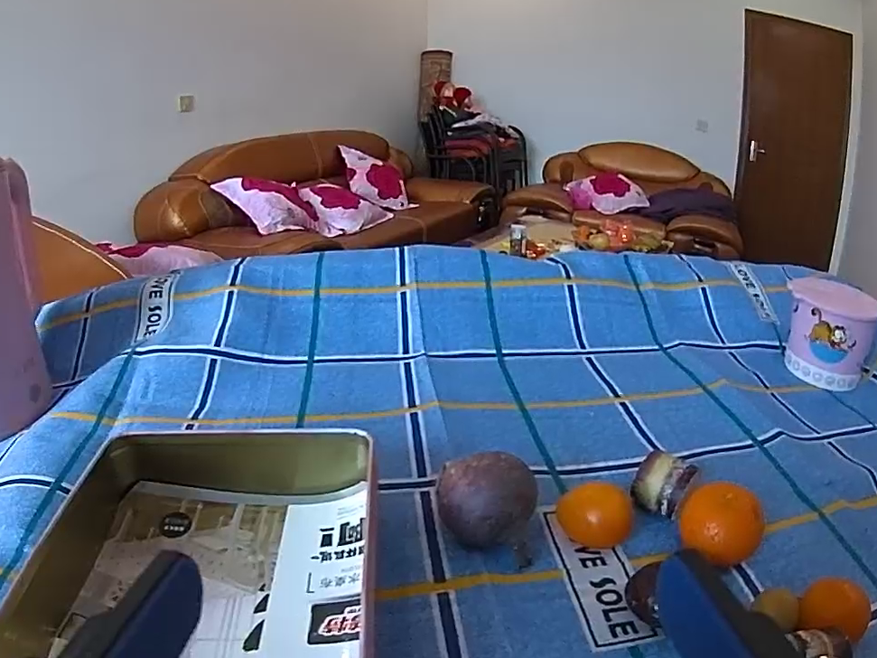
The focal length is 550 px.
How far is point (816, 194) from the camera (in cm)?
322.8
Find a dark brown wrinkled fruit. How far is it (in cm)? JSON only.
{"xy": [485, 491], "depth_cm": 25.0}
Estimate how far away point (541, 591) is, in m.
0.240
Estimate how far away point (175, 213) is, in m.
2.164
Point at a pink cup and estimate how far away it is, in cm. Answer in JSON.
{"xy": [831, 332], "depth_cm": 39.7}
